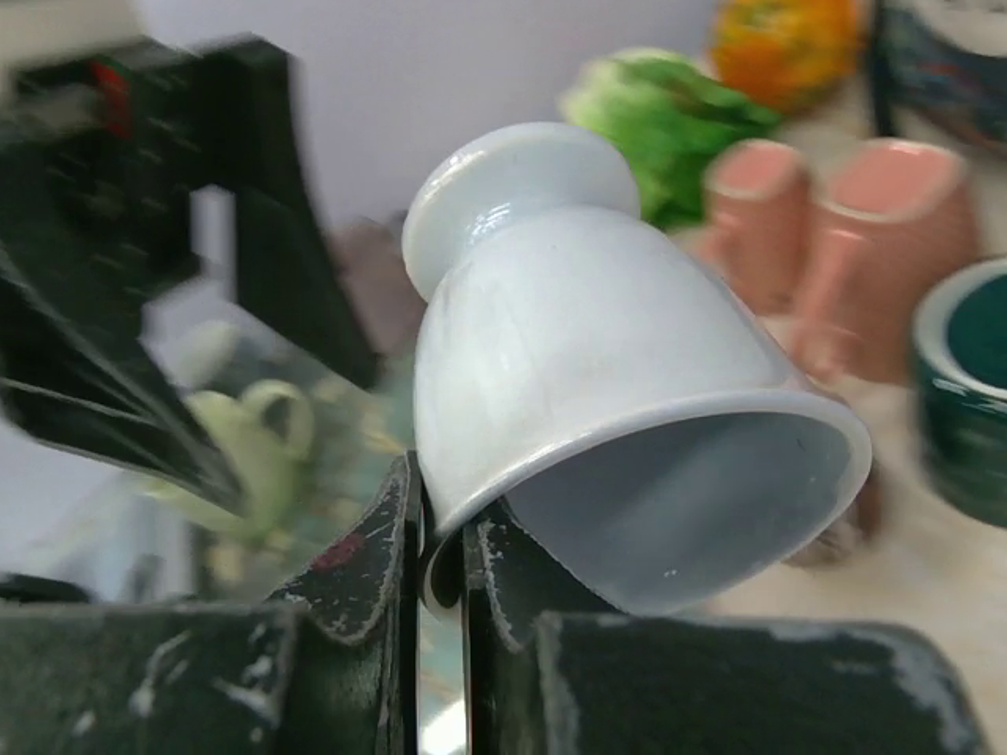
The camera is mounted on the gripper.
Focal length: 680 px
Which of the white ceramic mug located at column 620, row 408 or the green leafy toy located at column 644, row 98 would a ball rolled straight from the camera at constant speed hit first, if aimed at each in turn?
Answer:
the white ceramic mug
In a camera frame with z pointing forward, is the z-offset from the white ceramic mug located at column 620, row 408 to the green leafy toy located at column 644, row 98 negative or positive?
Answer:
positive
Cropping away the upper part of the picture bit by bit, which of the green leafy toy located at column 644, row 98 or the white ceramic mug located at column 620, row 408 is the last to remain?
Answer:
the white ceramic mug
